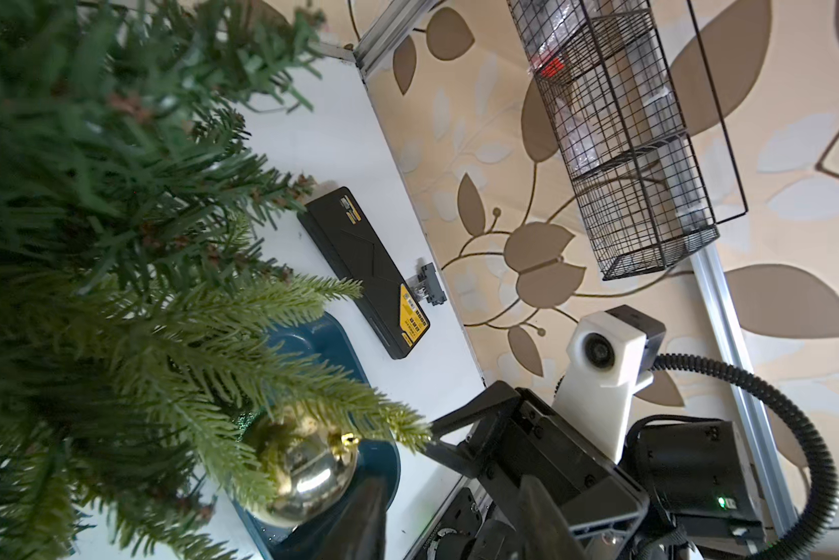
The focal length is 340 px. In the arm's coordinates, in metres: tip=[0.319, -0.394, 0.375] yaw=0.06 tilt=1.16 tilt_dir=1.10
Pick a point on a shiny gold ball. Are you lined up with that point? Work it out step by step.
Shiny gold ball: pixel (305, 474)
Going straight down, the gripper lands at: (294, 488)
Offset right in the picture ~ 0.002 m
Offset up in the picture ~ 0.005 m
Picture right, in the arm's axes = (cos(yaw), sin(yaw)) = (cos(0.06), sin(0.06)) = (0.998, 0.060)
Picture up, in the arm's axes = (-sin(yaw), cos(yaw)) = (-0.060, 0.998)
Move = offset right * picture right + offset up * picture up = 0.002 * (0.998, 0.060) + 0.005 * (-0.060, 0.998) = (0.002, 0.005) m
New position = tip + move = (0.319, -0.394) + (0.002, 0.005) = (0.321, -0.389) m
Distance to move = sqrt(0.002**2 + 0.005**2) = 0.005 m
Lined up (within 0.02 m)? 0.005 < 0.02, so yes
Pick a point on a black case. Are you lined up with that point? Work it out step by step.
Black case: pixel (367, 268)
Going straight down, the gripper lands at: (294, 488)
Offset right in the picture ~ 0.166 m
Offset up in the picture ~ 0.265 m
Picture right, in the arm's axes = (cos(yaw), sin(yaw)) = (cos(0.06), sin(0.06)) = (0.998, 0.060)
Picture up, in the arm's axes = (-sin(yaw), cos(yaw)) = (-0.060, 0.998)
Move = offset right * picture right + offset up * picture up = 0.166 * (0.998, 0.060) + 0.265 * (-0.060, 0.998) = (0.150, 0.274) m
New position = tip + move = (0.319, -0.394) + (0.150, 0.274) = (0.469, -0.120) m
Distance to move = sqrt(0.150**2 + 0.274**2) = 0.312 m
Lined up (within 0.02 m)? 0.312 >= 0.02, so no
